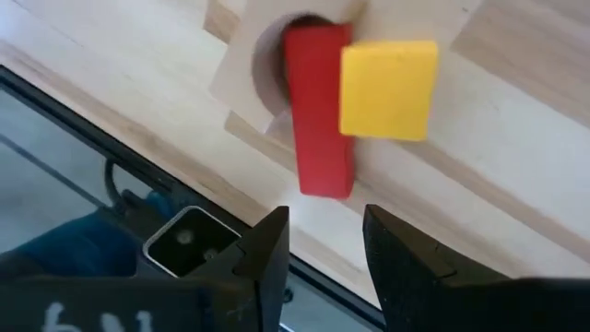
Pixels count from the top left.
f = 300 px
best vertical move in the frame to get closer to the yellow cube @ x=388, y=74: up
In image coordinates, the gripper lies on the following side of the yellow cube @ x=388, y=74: left.
